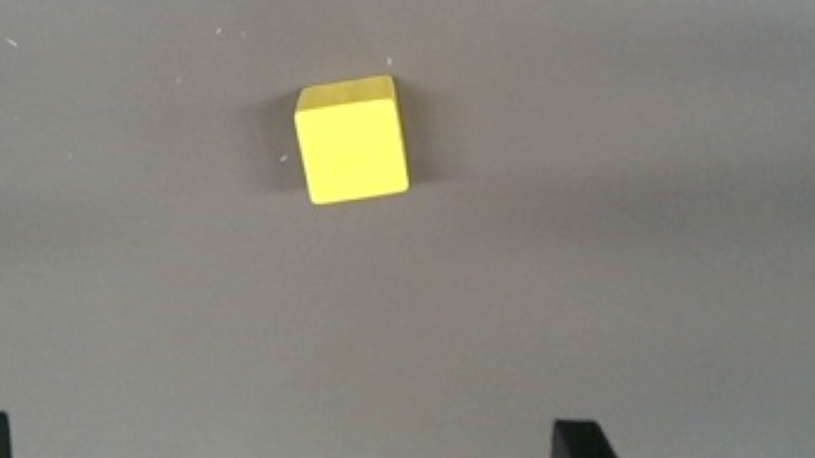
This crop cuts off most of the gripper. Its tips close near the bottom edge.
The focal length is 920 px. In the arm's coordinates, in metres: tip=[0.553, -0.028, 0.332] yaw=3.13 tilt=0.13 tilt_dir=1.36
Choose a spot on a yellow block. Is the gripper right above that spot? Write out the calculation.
Yellow block: pixel (348, 117)
Spot straight below the gripper: (339, 65)
Offset right in the picture ≈ 0.005 m
Offset up in the picture ≈ -0.014 m
Picture right, in the arm's axes = (cos(yaw), sin(yaw)) = (cos(3.13), sin(3.13)) = (-1.000, 0.012)
Picture up, in the arm's axes = (-sin(yaw), cos(yaw)) = (-0.012, -1.000)
Move = offset right × picture right + offset up × picture up = 0.005 × (-1.000, 0.012) + (-0.014) × (-0.012, -1.000) = (-0.005, 0.014) m
Goal = tip + move = (0.553, -0.028) + (-0.005, 0.014) = (0.548, -0.014) m
Length of the move = √((-0.005)² + 0.014²) = 0.015 m
Lined up (within 0.02 m)? 0.015 < 0.02, so yes
